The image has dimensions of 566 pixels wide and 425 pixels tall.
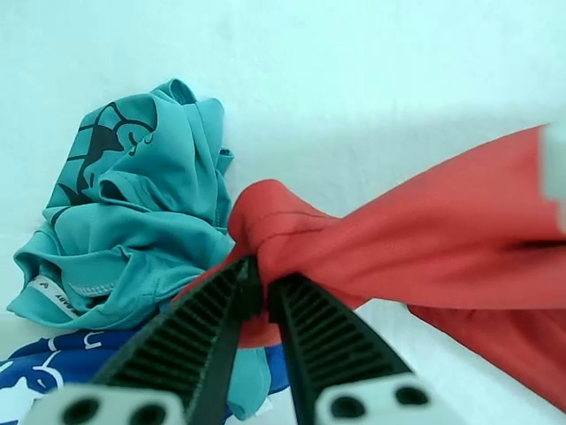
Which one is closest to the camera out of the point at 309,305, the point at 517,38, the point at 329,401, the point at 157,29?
the point at 329,401

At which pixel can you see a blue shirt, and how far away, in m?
(35, 382), 0.243 m

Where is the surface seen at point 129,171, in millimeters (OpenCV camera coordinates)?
(-94, -25, 247)

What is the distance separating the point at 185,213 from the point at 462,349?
0.610 ft

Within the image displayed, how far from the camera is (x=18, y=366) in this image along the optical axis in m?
0.25

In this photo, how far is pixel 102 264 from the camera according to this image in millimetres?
230

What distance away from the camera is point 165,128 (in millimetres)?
240

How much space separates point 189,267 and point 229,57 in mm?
156

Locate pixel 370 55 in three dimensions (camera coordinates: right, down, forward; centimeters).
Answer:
(5.8, -10.2, 26.2)

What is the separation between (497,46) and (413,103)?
0.06 metres

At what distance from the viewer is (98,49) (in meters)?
0.32

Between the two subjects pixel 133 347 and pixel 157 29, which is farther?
pixel 157 29

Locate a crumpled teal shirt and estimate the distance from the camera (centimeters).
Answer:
(133,212), 22.9 centimeters

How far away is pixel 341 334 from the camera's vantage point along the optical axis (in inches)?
3.75

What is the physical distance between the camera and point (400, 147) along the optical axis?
0.830 feet

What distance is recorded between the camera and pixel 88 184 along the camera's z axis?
0.848ft

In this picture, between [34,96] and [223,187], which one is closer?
[223,187]

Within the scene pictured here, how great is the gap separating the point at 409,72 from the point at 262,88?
9.8 cm

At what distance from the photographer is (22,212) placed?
328 millimetres
